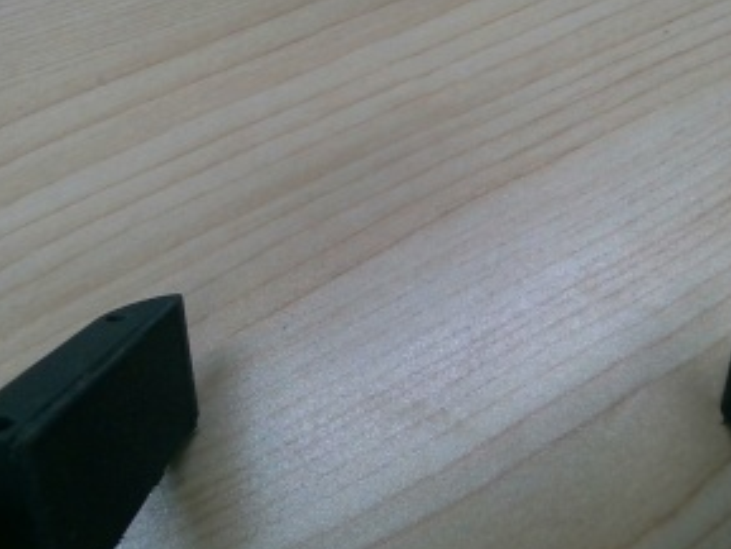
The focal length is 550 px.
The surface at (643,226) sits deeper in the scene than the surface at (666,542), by 3.4 cm.
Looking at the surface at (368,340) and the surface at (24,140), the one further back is the surface at (24,140).
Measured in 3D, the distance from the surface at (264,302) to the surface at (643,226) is 10.1 cm.
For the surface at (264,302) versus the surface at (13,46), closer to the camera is the surface at (264,302).
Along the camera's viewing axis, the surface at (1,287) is 14.4 cm out.
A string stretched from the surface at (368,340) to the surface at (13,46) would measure 15.6 cm.
